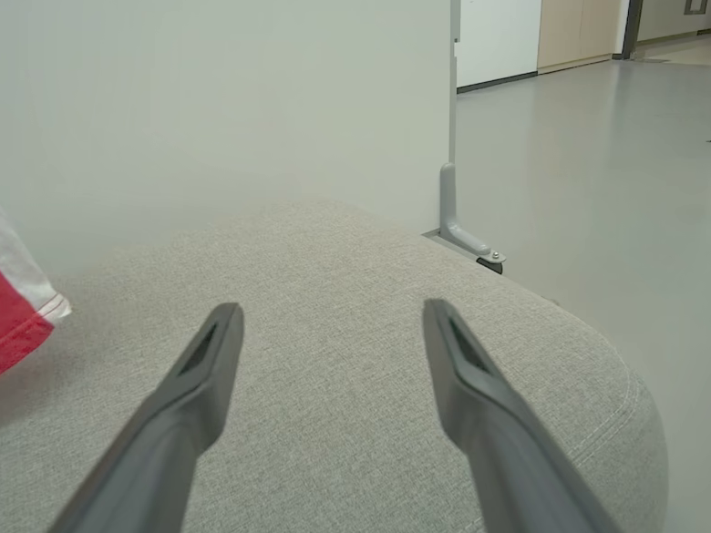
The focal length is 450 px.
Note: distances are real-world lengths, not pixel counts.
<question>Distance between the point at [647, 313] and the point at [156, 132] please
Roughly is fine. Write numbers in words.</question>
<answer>One thousand sixteen millimetres</answer>
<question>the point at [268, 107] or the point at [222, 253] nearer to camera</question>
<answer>The point at [222, 253]</answer>
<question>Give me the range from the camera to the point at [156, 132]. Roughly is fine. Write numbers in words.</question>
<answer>Seven hundred sixty millimetres</answer>
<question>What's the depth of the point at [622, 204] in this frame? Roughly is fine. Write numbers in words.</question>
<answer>One thousand four hundred thirty-six millimetres</answer>
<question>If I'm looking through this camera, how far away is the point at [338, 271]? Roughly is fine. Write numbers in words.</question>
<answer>Four hundred fourteen millimetres</answer>
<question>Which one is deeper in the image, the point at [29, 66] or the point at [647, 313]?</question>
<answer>The point at [647, 313]</answer>
